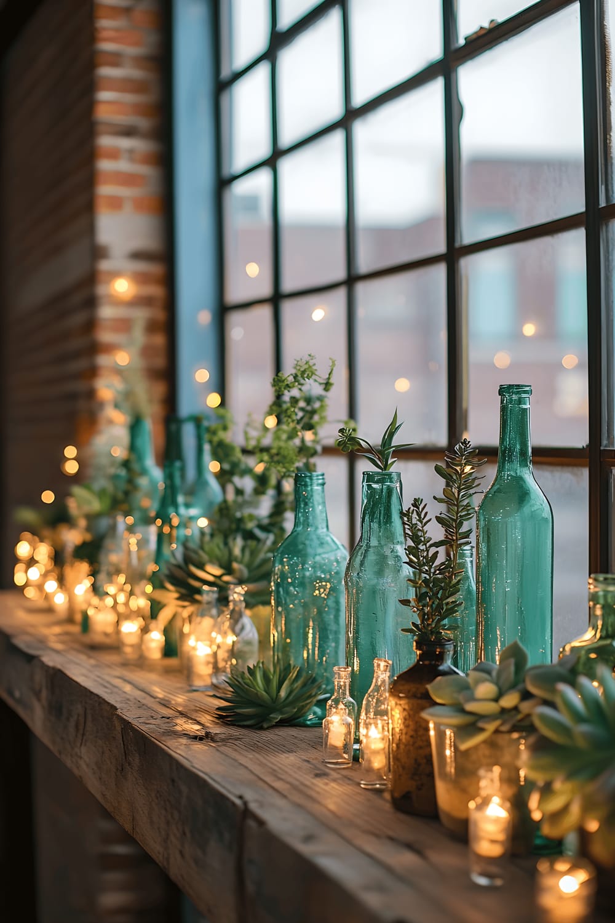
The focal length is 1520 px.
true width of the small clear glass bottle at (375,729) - 0.03 m
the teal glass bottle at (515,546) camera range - 1.42 m
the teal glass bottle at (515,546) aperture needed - 0.07 m
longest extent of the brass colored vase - 0.15 m
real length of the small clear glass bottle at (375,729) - 0.12 m
